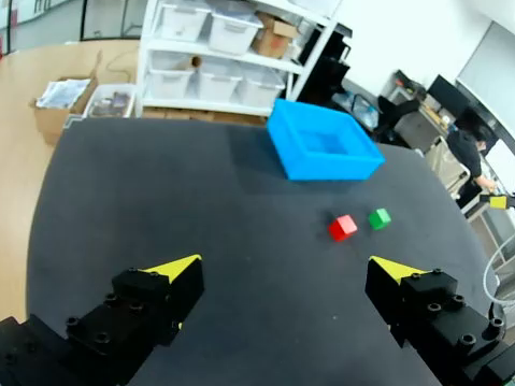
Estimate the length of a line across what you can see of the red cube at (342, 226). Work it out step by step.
True size ≈ 4.5 cm
Opposite edges: (330, 233), (354, 221)
Size in the image = √((354 − 330)² + (233 − 221)²) = 27 px
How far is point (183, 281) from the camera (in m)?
0.09
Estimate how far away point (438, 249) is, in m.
0.47
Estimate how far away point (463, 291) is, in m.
0.40
